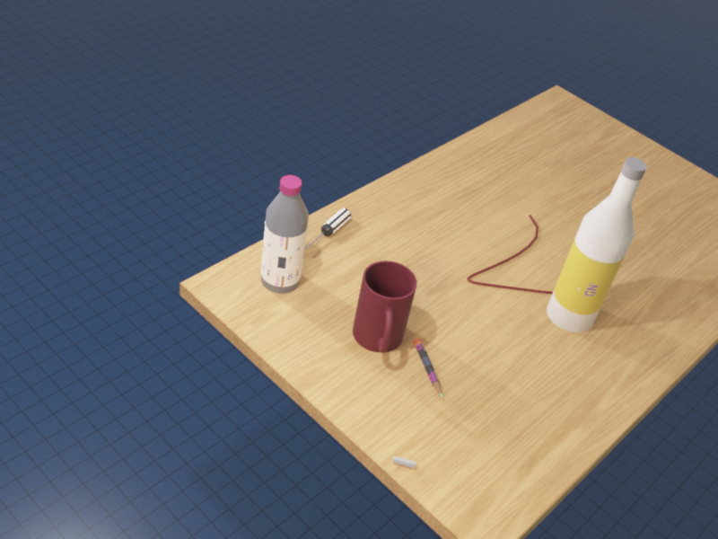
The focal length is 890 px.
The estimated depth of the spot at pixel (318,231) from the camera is 1.5 meters.
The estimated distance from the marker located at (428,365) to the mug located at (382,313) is 0.1 meters.
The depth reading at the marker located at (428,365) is 1.3 meters.
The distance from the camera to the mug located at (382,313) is 1.2 meters.
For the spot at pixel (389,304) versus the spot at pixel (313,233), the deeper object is the spot at pixel (313,233).
